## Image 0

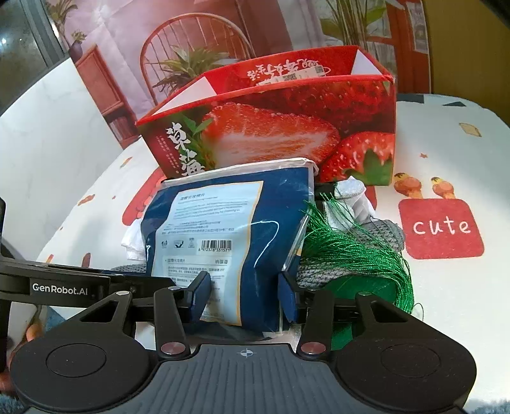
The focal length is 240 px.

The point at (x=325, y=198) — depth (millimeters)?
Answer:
175 millimetres
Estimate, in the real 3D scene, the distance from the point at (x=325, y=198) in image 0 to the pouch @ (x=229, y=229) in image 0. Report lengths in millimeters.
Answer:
76 millimetres
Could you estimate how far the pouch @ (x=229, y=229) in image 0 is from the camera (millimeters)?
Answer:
160 millimetres
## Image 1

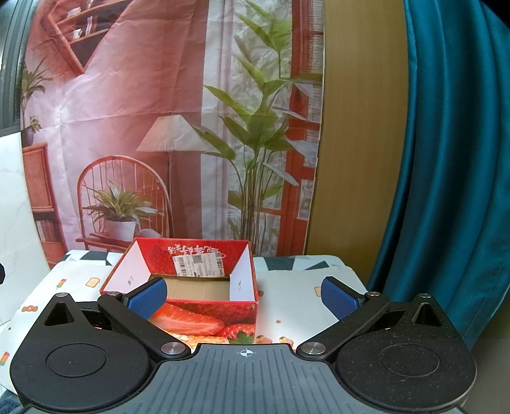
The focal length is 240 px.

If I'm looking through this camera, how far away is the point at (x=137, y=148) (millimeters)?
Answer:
728 millimetres
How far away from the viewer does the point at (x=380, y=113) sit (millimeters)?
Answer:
592 millimetres
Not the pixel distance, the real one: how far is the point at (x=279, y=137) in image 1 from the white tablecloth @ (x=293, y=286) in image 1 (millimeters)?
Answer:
467 millimetres
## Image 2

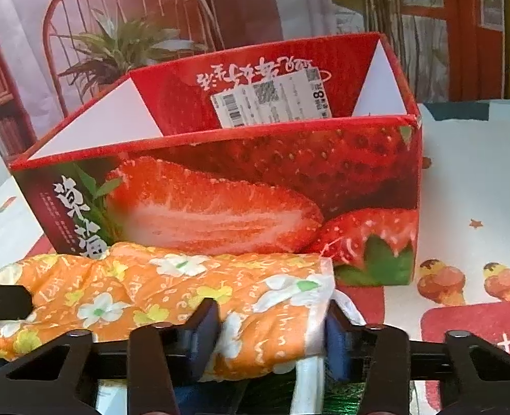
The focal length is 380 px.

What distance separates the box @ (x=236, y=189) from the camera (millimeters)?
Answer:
233 millimetres
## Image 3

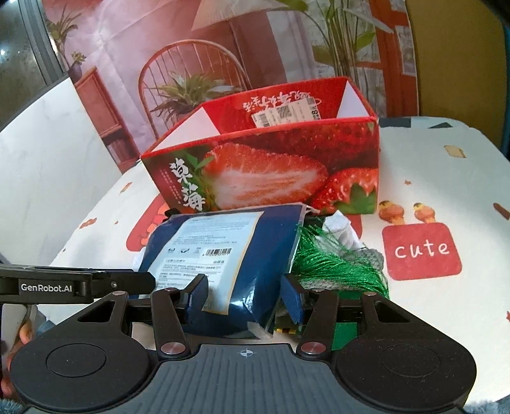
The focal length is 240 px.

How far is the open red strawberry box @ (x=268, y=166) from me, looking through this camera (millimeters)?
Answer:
266 millimetres
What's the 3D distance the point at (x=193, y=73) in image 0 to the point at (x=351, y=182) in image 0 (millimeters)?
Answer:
692 millimetres
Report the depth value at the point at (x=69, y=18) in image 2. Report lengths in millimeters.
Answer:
661 millimetres
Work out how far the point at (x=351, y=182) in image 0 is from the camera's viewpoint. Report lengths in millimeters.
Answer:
176 millimetres
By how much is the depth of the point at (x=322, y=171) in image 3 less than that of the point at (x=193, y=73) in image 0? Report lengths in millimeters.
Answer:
391 millimetres
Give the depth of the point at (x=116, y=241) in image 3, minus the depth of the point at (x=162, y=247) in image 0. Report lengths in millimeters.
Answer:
231 millimetres
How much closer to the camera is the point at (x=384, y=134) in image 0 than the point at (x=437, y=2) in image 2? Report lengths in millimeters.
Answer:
320 millimetres
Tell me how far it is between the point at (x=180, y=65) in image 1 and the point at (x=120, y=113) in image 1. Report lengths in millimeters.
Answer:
259 millimetres
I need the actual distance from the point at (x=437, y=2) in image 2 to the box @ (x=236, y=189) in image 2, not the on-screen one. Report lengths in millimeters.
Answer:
526 millimetres
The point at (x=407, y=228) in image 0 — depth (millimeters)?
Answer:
194 millimetres
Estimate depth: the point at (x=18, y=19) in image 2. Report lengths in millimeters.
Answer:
675 millimetres
